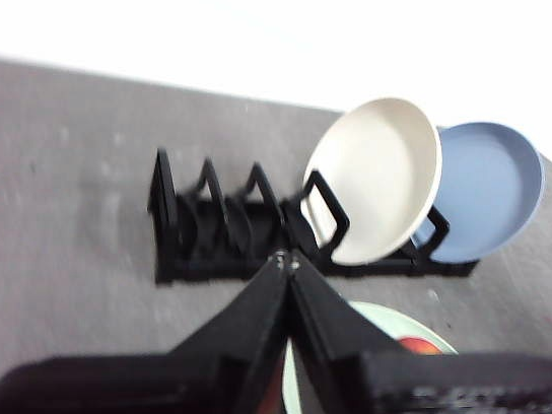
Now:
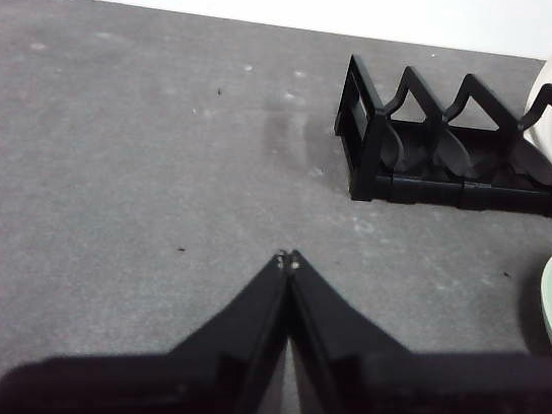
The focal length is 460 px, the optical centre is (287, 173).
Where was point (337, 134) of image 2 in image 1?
[149, 213]
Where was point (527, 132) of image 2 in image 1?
[303, 204]
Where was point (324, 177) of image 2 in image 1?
[132, 263]
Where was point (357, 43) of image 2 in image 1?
[179, 94]
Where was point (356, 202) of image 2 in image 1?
[159, 287]
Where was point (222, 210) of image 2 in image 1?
[32, 315]
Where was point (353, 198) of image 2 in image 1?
[157, 282]
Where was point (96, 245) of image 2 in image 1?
out of view
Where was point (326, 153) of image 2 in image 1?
[136, 236]
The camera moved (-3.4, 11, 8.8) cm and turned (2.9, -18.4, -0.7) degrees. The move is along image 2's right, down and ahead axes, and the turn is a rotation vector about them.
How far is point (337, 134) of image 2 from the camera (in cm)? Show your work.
In image 1: (149, 213)
Lens distortion: small
Corrected for the turn = (149, 213) rotated by (-2.9, 18.4, 0.7) degrees = (300, 234)
Disparity in y = 234 - 134 = 100 px
Pixels from centre = 234 - 173 = 61 px
Depth = (focal length × move down - pixels from centre × move ahead) / disparity = (460 × 11 - 61 × 8.8) / 100 = (5060 - 536.8) / 100 = 4523.2 / 100 = 45.2 cm
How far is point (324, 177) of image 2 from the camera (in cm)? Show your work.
In image 1: (132, 263)
Lens distortion: small
Corrected for the turn = (132, 263) rotated by (-2.9, 18.4, 0.7) degrees = (283, 281)
Disparity in y = 281 - 177 = 104 px
Pixels from centre = 281 - 173 = 108 px
Depth = (focal length × move down - pixels from centre × move ahead) / disparity = (460 × 11 - 108 × 8.8) / 104 = (5060 - 950.4) / 104 = 4109.6 / 104 = 39.5 cm
